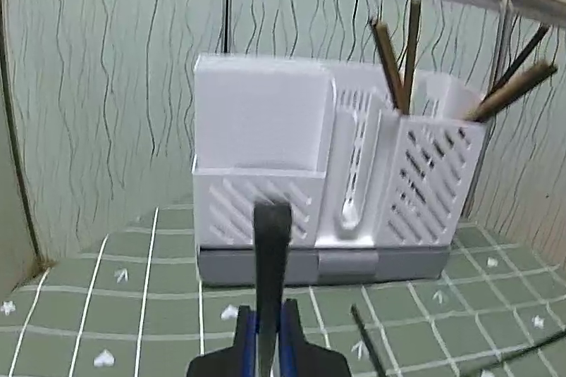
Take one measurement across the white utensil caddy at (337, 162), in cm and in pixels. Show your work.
True size: about 19.5 cm
Edges: (334, 281), (340, 62)
Size in the image = sqrt((340 - 334)^2 + (281 - 62)^2) = 219 px
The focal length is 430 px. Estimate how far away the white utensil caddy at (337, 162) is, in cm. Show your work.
Depth = focal length * true size / size in the image = 430 * 19.5 / 219 = 38.3 cm
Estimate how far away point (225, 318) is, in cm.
34.5
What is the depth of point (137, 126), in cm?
75.0
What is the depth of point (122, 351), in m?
0.304
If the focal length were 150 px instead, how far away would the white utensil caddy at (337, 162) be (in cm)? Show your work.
Depth = focal length * true size / size in the image = 150 * 19.5 / 219 = 13.4 cm
